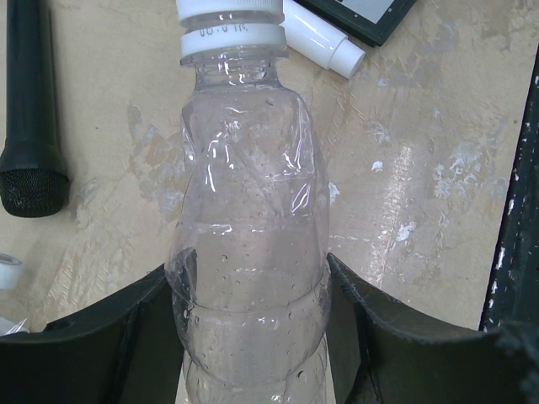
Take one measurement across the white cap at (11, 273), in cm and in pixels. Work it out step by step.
True size ≈ 2.4 cm
Endpoints: (11, 257), (11, 289)
Apparent size = 289 − 257 = 32 px
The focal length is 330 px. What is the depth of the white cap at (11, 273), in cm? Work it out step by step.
Distance = focal length × true size ÷ apparent size = 330 × 2.4 ÷ 32 = 24.8 cm
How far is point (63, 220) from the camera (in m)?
0.287
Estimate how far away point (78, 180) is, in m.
0.292
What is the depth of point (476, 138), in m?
0.276
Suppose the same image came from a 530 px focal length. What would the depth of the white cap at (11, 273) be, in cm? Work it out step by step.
Distance = focal length × true size ÷ apparent size = 530 × 2.4 ÷ 32 = 39.8 cm
